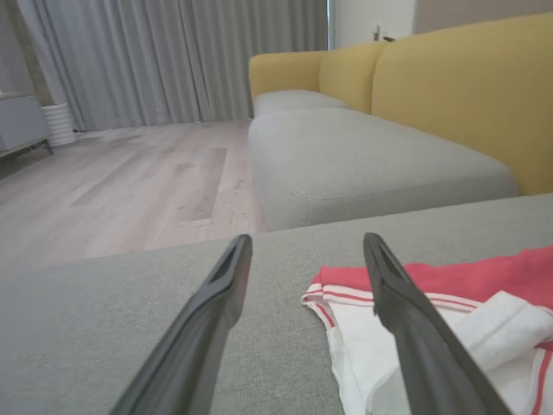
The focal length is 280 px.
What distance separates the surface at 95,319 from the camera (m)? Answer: It's roughly 0.253 m from the lens.
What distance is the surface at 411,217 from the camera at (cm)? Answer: It's about 36.7 cm away.
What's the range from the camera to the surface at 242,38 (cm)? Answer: It's about 316.6 cm away.
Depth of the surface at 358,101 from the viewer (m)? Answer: That's 1.646 m.
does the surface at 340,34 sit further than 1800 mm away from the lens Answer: Yes
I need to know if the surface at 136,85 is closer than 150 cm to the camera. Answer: No
